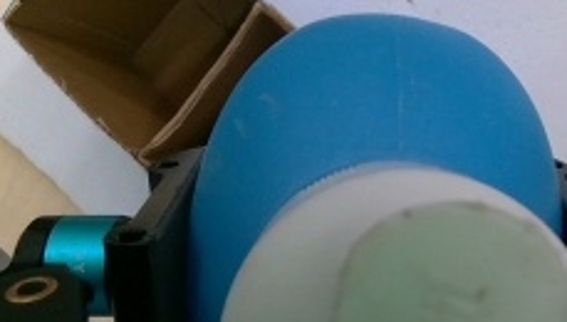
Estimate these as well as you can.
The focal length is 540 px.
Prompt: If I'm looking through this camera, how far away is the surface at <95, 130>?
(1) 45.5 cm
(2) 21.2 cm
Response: (1)

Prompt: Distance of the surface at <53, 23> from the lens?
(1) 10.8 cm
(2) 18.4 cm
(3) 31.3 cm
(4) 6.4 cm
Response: (3)

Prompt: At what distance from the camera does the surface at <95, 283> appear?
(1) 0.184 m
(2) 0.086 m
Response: (2)

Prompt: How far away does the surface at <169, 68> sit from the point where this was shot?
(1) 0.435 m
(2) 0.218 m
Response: (1)

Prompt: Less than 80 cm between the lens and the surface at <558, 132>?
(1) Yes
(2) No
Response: (1)

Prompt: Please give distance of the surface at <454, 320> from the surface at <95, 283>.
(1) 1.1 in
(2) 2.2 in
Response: (2)

